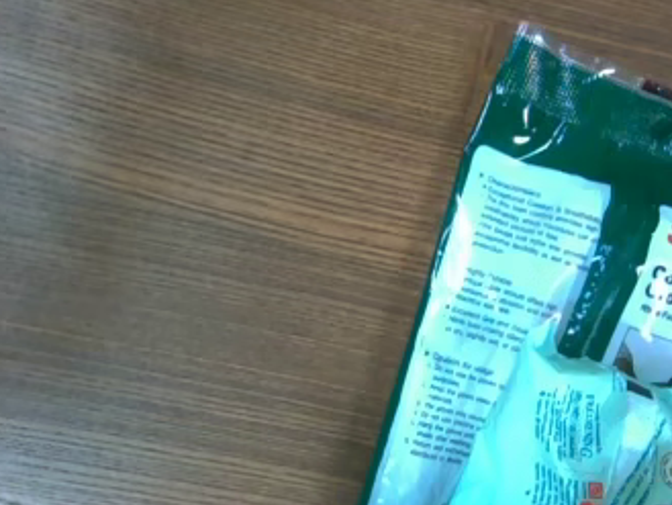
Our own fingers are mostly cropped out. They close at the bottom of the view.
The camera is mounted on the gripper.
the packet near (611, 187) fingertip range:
19.0 centimetres.
